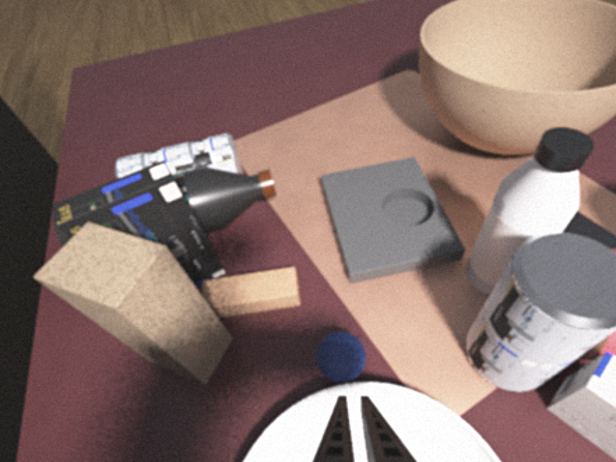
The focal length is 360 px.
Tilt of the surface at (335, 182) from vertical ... 90 deg
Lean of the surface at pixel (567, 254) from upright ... 90 deg
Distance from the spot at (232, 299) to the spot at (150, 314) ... 11 cm
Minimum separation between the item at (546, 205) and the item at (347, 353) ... 13 cm
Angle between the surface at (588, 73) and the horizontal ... 62 deg
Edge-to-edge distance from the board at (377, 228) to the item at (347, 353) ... 6 cm
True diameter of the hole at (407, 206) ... 5 cm
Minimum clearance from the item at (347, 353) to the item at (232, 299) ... 5 cm
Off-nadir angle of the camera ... 41 deg
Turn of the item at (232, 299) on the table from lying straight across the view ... 6 deg
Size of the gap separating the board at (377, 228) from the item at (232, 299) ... 5 cm
